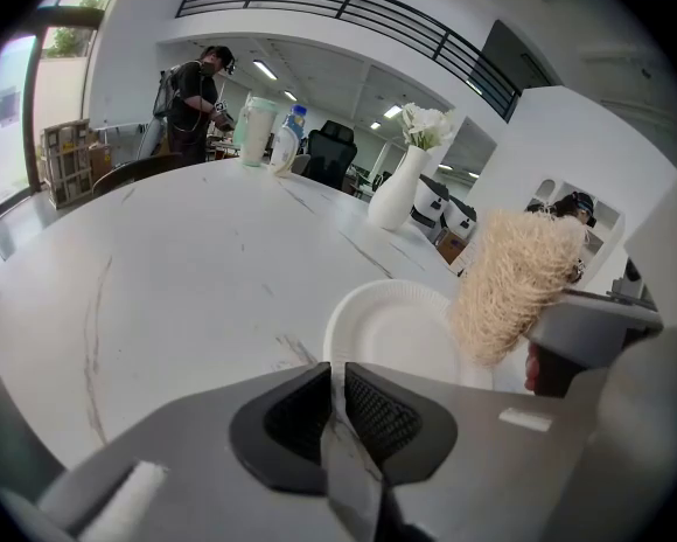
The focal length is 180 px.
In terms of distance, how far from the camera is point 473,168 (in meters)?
3.618

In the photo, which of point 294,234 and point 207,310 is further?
point 294,234

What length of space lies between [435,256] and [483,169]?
329.7 cm

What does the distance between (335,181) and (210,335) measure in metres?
2.000

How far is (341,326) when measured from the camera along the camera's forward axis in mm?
136

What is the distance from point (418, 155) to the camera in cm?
33.9

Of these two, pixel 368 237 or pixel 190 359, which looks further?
pixel 368 237

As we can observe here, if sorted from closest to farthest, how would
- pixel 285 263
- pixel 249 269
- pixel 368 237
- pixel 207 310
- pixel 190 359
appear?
pixel 190 359 < pixel 207 310 < pixel 249 269 < pixel 285 263 < pixel 368 237

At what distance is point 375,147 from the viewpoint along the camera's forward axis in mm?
4499

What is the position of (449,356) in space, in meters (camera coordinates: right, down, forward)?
(0.111, 0.085, 0.148)

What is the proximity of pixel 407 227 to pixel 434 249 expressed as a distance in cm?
12.5

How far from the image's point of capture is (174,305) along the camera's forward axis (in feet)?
0.317

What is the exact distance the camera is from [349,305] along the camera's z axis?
151 mm

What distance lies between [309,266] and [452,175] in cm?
591.3

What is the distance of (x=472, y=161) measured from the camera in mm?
3326

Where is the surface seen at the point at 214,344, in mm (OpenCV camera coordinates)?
(-79, 46, 93)

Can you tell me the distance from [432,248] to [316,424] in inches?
21.69

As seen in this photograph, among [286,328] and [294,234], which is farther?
[294,234]

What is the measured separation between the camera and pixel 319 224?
29.2cm

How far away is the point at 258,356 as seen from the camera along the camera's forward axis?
0.100m

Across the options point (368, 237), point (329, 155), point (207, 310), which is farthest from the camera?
point (329, 155)

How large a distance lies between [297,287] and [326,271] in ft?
0.157

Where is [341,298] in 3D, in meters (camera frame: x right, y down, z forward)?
(0.003, 0.027, 0.175)
